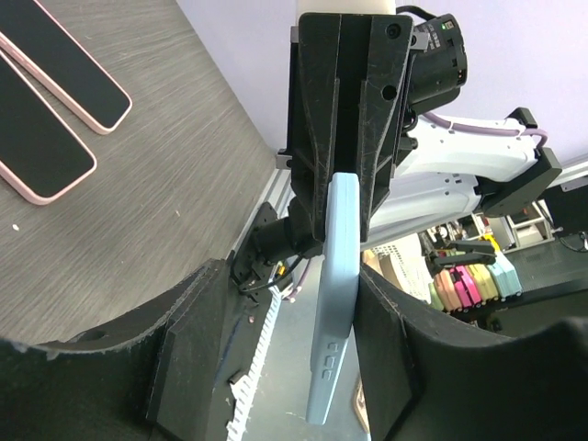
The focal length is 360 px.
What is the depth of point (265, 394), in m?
0.48
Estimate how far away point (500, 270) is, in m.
4.03
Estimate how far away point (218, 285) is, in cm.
12.7
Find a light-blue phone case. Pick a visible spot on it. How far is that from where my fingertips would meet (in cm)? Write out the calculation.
Where the fingertips would meet: at (286, 266), depth ~ 14.9 cm
Light-blue phone case: at (339, 249), depth ~ 12.5 cm
Forward = object depth - fingertip depth = 12.5 - 14.9 = -2.4 cm
Right of the fingertips ~ 1.9 cm
Down from the fingertips ~ -0.9 cm
Straight-line distance = sqrt(forward**2 + right**2 + down**2) = sqrt((-2.4)**2 + 1.9**2 + (-0.9)**2) = 3.2 cm
